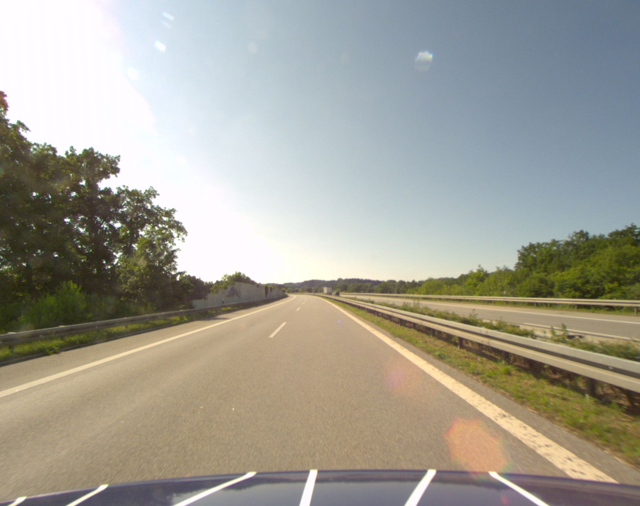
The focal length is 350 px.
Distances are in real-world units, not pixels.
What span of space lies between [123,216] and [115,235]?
11.3 ft

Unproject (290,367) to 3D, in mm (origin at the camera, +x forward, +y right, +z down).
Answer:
(7492, -674, 2542)

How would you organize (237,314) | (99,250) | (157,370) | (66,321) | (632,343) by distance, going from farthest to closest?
1. (99,250)
2. (237,314)
3. (66,321)
4. (632,343)
5. (157,370)

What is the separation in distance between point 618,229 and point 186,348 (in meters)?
94.1

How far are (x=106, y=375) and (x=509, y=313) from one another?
22754mm

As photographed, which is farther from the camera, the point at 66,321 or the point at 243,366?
the point at 66,321

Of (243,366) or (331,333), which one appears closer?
(243,366)

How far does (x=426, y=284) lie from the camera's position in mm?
63819

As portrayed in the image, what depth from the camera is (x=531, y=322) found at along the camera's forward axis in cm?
1734

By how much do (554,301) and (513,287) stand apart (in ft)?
46.7

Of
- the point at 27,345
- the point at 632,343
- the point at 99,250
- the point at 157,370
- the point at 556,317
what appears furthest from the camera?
the point at 99,250

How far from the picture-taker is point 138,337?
14.2 m

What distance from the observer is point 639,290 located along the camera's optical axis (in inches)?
850

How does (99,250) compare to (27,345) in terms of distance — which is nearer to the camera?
(27,345)

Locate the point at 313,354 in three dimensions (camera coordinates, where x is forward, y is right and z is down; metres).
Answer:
(8.84, -0.21, 2.66)

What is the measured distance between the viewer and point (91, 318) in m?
16.0

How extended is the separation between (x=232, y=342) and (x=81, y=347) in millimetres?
4867

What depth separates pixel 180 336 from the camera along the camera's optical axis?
14.0m

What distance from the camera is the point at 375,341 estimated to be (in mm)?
10999

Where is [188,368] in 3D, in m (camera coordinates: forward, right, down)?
(7.69, -3.04, 2.66)

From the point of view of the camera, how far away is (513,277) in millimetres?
37603

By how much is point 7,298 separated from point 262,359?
1374 inches

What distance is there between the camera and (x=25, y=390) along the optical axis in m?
6.24
